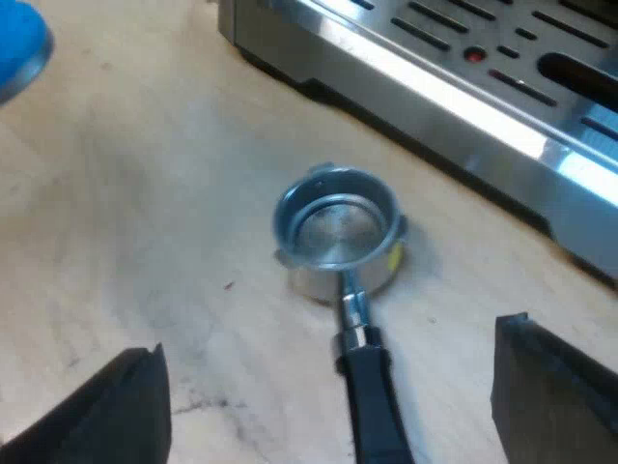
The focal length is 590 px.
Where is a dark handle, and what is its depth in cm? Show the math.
Pixel: (380, 442)
Endpoints: (350, 413), (396, 402)
Apparent size = sqrt((396 - 350)^2 + (413 - 402)^2) = 47 px
Real size ≈ 1.9 cm
Distance from the camera = focal length * real size / apparent size = 590 * 1.9 / 47 = 23.9 cm
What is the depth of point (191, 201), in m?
0.33
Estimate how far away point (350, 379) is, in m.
0.25
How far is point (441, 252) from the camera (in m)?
0.30
